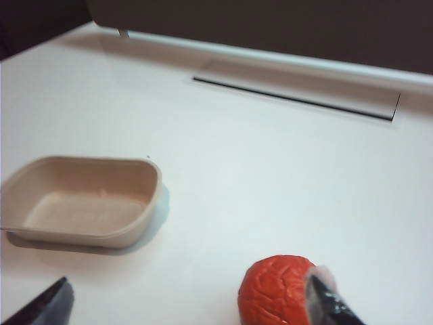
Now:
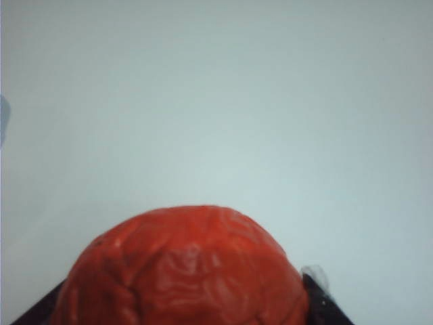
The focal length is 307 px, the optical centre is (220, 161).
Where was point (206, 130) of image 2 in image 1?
[281, 218]
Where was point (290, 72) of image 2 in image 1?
[329, 187]
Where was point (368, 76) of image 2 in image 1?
[376, 194]
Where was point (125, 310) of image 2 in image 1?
[279, 291]
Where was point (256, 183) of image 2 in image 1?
[311, 252]
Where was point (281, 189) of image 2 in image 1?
[324, 257]
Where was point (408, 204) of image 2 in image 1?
[393, 271]
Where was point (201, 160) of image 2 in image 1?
[280, 235]
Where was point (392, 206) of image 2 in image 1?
[384, 271]
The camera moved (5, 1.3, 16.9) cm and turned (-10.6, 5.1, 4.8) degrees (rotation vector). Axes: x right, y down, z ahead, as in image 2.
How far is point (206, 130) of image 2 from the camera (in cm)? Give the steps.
In image 1: (281, 218)
Lens distortion: small
Without the rotation = (281, 218) rotated by (10.6, -5.1, -4.8) degrees = (254, 156)
Disparity in x = 254 - 206 = 48 px
Pixels from centre = 254 - 220 = 34 px
Depth = (focal length × move right - pixels from centre × move ahead) / disparity = (307 × 5 - 34 × 16.9) / 48 = (1535 - 574.6) / 48 = 960.4 / 48 = 20.0 cm
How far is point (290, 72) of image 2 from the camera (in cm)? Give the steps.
In image 1: (329, 187)
Lens distortion: small
Without the rotation = (329, 187) rotated by (10.6, -5.1, -4.8) degrees = (299, 122)
Disparity in y = 122 - 72 = 50 px
Pixels from centre = 122 - 161 = -39 px
Depth = (focal length × move down - pixels from centre × move ahead) / disparity = (307 × 1.3 - (-39) × 16.9) / 50 = (399.1 - (-659.1)) / 50 = 1058.2 / 50 = 21.2 cm
